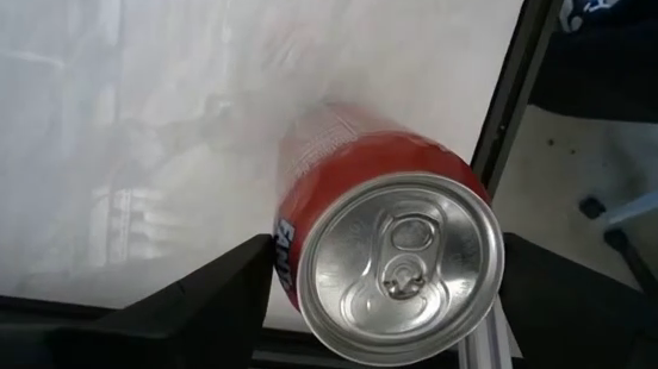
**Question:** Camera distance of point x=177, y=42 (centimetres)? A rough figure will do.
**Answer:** 18 centimetres

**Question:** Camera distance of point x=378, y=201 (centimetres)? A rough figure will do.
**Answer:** 9 centimetres

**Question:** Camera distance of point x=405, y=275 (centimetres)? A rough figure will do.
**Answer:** 9 centimetres

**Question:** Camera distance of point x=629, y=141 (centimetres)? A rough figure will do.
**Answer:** 93 centimetres

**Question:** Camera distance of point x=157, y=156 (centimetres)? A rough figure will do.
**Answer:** 20 centimetres

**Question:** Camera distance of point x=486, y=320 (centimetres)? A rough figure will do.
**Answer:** 20 centimetres

